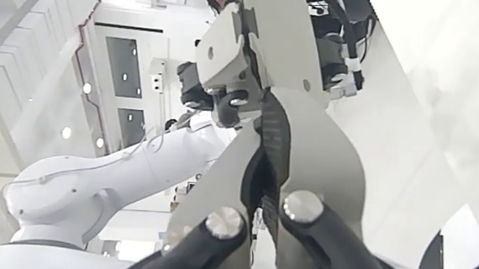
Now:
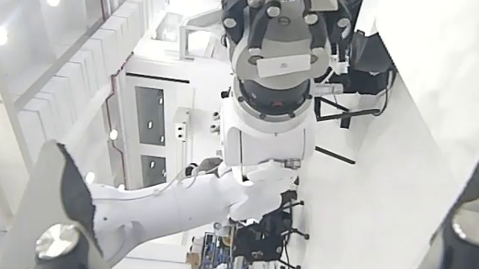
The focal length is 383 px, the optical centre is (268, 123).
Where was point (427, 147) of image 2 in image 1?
[404, 96]
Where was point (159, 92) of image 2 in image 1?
[131, 43]
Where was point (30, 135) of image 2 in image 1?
out of view
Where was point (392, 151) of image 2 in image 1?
[369, 100]
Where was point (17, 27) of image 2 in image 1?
out of view
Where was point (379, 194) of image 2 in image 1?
[357, 142]
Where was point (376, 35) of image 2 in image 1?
out of view
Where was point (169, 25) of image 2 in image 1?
out of view
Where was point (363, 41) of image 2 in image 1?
out of view
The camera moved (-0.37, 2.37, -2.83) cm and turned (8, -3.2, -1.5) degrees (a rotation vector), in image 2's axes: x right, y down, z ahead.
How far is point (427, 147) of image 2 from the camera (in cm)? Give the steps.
Match in image 1: (404, 96)
Lens distortion: small
With the camera's turn undone = (404, 96) rotated by (-8, 3.2, 1.5) degrees = (429, 154)
Disparity in y = 154 - 147 = 7 px, too small to triangulate
Estimated depth ≈ 180.7 cm
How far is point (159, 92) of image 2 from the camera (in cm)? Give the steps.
Match in image 1: (131, 43)
Lens distortion: small
With the camera's turn undone = (131, 43) rotated by (-8, 3.2, 1.5) degrees = (158, 95)
Disparity in y = 95 - 92 = 3 px, too small to triangulate
Estimated depth ≈ 604.2 cm
